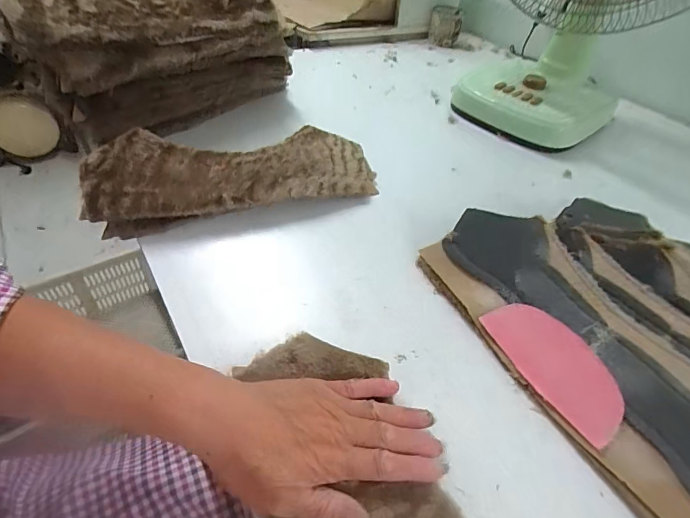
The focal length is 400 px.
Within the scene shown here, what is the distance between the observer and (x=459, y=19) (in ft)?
3.287

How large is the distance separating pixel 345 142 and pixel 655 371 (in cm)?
42.7

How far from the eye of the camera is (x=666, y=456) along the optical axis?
0.981 ft

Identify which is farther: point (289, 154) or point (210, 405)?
point (289, 154)

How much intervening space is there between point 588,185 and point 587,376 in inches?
15.37

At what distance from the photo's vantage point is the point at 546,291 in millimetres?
385

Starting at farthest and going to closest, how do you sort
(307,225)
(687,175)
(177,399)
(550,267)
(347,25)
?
(347,25)
(687,175)
(307,225)
(550,267)
(177,399)

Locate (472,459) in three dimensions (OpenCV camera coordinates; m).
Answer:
(0.100, 0.157, 0.313)

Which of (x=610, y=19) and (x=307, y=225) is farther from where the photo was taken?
(x=610, y=19)

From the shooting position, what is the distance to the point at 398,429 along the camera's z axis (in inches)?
11.87

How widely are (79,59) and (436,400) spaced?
1.799 ft

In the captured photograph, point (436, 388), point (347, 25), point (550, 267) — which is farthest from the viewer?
point (347, 25)

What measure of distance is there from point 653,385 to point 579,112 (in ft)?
1.674

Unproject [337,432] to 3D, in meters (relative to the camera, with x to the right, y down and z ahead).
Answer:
(-0.005, 0.124, 0.287)

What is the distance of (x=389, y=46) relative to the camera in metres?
1.007

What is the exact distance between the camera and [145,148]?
0.487 m

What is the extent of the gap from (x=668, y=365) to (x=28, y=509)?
1.772 ft

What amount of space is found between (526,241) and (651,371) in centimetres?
15.1

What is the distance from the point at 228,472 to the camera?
0.255 metres

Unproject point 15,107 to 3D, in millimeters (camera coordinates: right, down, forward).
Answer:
(-1319, -604, 1601)

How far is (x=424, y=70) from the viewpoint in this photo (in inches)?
36.37

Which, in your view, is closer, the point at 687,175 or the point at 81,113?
the point at 81,113

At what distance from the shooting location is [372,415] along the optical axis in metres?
0.304
